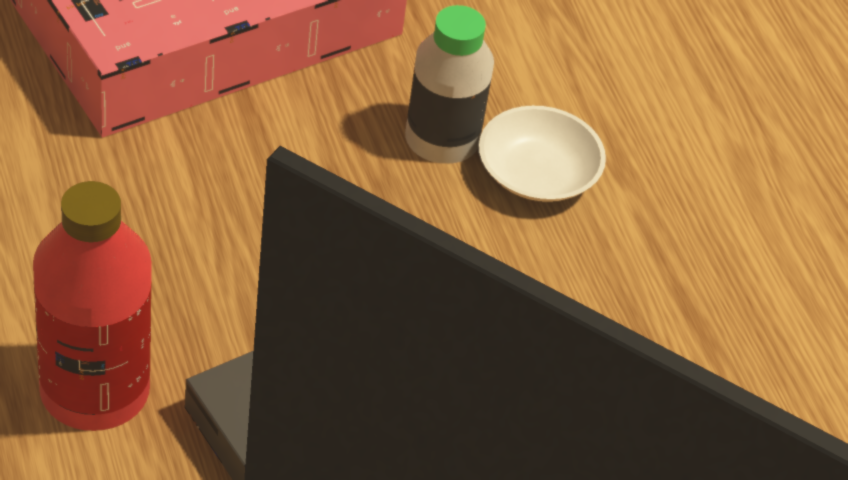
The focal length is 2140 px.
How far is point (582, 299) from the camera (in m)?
1.273
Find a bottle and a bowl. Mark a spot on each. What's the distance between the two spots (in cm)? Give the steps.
Bottle: at (93, 312), depth ≈ 109.7 cm
Bowl: at (542, 153), depth ≈ 134.3 cm
Offset in the image plane ≈ 26.0 cm
Depth offset = 134.3 - 109.7 = 24.6 cm
Total distance = √(offset in the image plane² + depth offset²) = √(26.0² + 24.6²) = 35.8 cm
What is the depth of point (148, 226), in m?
1.275
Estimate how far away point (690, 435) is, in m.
0.694
